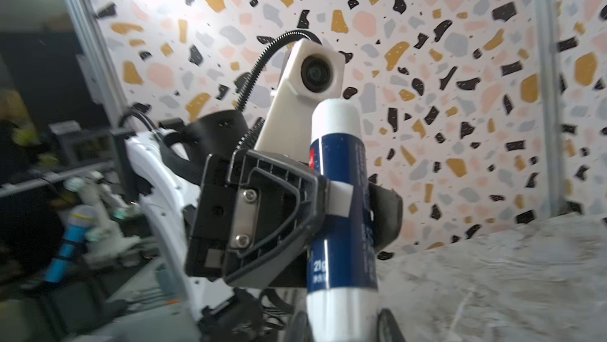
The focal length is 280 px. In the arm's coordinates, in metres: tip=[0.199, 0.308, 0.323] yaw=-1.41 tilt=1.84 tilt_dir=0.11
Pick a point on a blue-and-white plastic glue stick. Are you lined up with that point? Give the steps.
Blue-and-white plastic glue stick: at (343, 280)
Spot straight below the gripper: (340, 324)
Error right in the image ~ 0.004 m
Error up in the image ~ -0.001 m
Image right, in the arm's axes = (cos(yaw), sin(yaw)) = (cos(-1.41), sin(-1.41)) = (0.160, -0.987)
Image up, in the arm's axes = (-sin(yaw), cos(yaw)) = (0.987, 0.160)
Move = error right * image right + error up * image up = 0.004 * (0.160, -0.987) + (-0.001) * (0.987, 0.160) = (0.000, -0.004) m
Target = tip + move = (0.199, 0.308) + (0.000, -0.004) = (0.199, 0.304) m
Length of the move = sqrt(0.000**2 + (-0.004)**2) = 0.004 m
Lined up (within 0.02 m)? 0.004 < 0.02, so yes
